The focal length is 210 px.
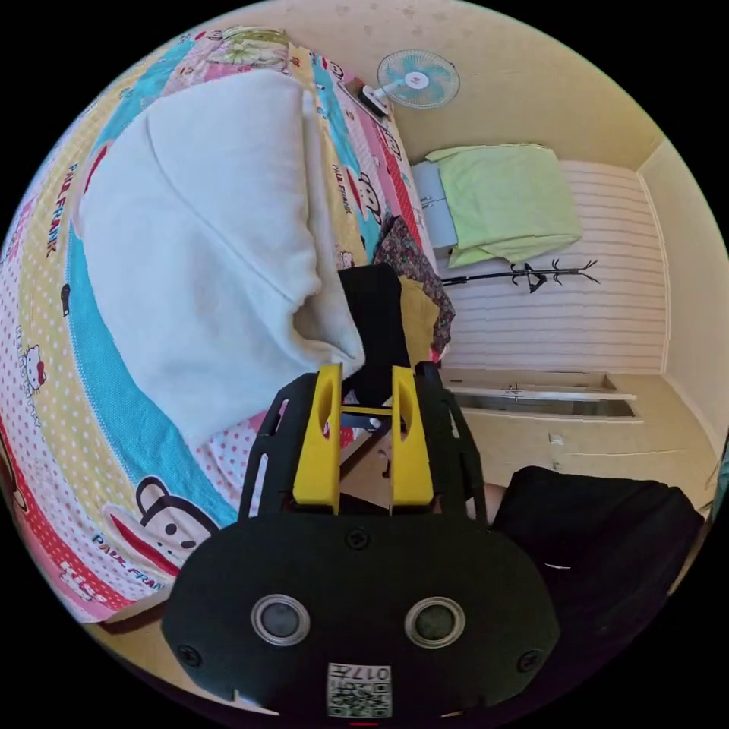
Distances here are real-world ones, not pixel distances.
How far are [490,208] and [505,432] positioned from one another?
5.962 ft

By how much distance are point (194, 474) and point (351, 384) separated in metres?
0.347

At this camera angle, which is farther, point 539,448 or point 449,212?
point 449,212

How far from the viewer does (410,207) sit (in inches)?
30.91

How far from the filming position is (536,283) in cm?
157.0

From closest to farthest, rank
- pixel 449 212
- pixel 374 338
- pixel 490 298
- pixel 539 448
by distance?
pixel 374 338 < pixel 539 448 < pixel 449 212 < pixel 490 298

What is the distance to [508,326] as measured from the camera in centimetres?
206.1

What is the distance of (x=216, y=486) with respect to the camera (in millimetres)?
259

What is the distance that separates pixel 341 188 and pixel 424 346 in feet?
1.929

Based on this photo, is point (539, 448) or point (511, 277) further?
point (511, 277)

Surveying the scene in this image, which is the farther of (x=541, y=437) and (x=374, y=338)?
(x=541, y=437)

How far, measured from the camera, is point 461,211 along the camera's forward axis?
4.659ft

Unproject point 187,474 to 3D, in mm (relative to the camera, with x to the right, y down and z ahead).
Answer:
(-270, 154, 228)

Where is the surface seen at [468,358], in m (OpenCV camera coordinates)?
(1.273, -0.165, 2.552)

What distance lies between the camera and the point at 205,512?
0.232 m

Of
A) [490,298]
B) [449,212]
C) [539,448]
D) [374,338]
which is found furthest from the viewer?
[490,298]

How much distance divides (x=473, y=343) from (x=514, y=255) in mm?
1157

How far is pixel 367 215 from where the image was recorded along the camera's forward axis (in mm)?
567

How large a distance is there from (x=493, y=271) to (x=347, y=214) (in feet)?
6.398

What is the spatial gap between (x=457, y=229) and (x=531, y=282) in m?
0.894

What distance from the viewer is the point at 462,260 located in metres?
1.799

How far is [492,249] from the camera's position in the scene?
5.047 feet

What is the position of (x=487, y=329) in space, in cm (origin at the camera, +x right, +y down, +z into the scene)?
(138.2, -48.5, 223.8)
